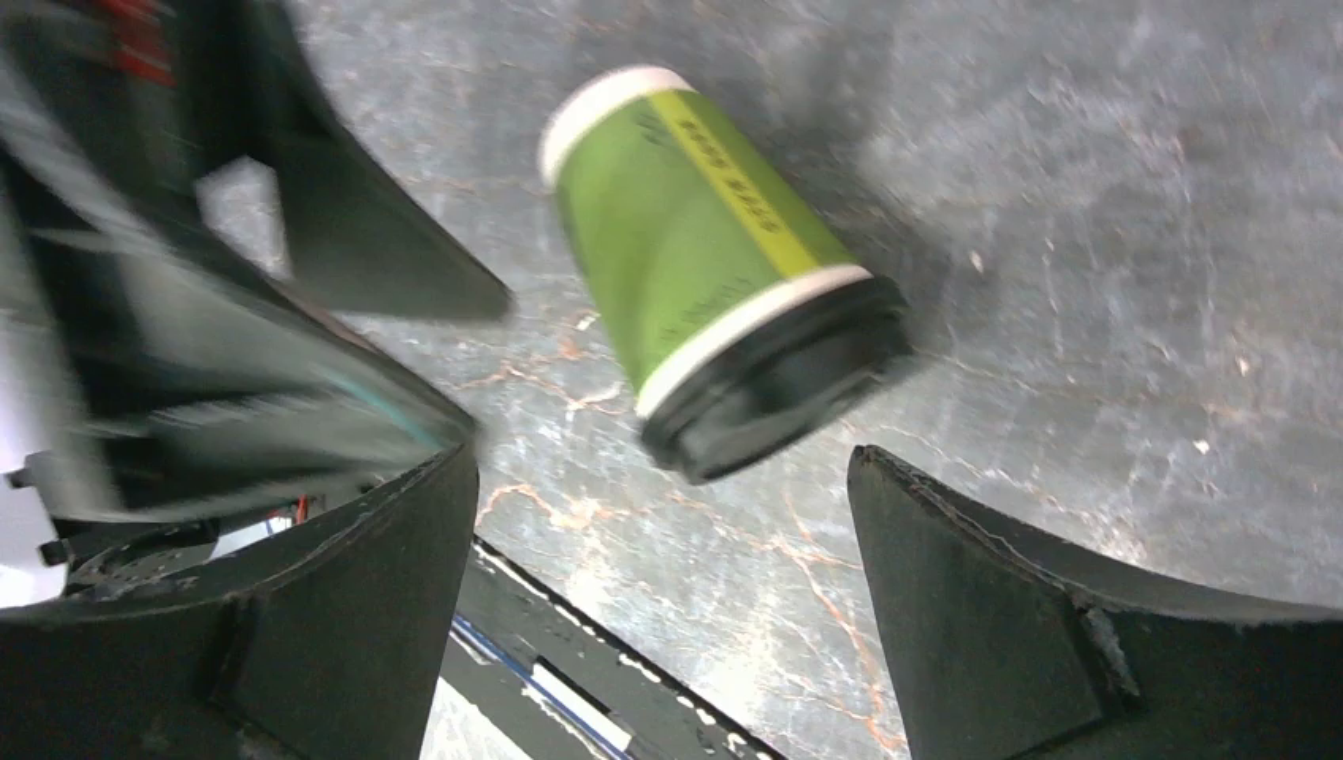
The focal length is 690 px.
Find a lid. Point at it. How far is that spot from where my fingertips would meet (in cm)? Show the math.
Where the fingertips would meet: pixel (660, 459), depth ≈ 15.0 cm
Lid: pixel (798, 371), depth ≈ 16.9 cm
Ahead = object depth − fingertip depth = 16.9 − 15.0 = 1.9 cm
Right of the fingertips ≈ 3.4 cm
Down from the fingertips ≈ -2.0 cm
Total distance = √(ahead² + right² + down²) = √(1.9² + 3.4² + (-2.0)²) = 4.4 cm
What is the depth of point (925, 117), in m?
0.212
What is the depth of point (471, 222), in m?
0.343
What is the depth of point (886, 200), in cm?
22.4
